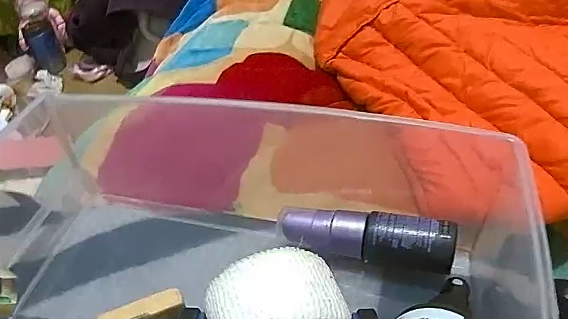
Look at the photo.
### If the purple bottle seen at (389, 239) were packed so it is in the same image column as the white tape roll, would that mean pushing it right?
No.

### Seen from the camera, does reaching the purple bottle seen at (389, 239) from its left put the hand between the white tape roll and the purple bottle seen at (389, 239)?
Yes.

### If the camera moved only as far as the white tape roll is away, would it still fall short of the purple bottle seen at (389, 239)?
Yes.

